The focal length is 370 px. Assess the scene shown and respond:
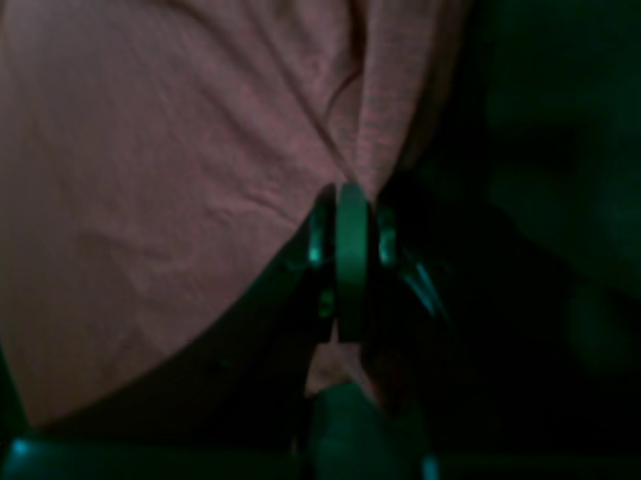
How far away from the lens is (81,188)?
29.3 cm

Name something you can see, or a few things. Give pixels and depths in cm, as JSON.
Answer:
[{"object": "shirt", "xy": [133, 187], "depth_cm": 24.0}]

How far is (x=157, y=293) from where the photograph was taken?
0.781ft

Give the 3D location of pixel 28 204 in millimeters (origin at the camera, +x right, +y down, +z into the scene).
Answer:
(-274, -34, 378)

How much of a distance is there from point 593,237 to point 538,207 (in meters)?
0.015

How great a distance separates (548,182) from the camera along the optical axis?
3.62 inches

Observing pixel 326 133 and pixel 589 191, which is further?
pixel 326 133

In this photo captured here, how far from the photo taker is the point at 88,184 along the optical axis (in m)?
0.283

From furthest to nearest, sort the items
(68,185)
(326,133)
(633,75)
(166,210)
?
1. (68,185)
2. (166,210)
3. (326,133)
4. (633,75)

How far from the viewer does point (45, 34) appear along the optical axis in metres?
0.299

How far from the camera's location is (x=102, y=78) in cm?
24.8

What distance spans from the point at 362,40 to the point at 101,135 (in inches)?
8.38

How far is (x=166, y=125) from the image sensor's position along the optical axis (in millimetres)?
207

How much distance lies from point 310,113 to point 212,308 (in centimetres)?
11.8

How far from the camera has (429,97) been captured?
0.101 m

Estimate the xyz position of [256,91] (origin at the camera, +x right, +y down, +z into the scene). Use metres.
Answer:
(-0.025, -0.061, 0.153)

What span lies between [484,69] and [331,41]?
0.172 ft

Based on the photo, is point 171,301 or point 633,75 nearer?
point 633,75
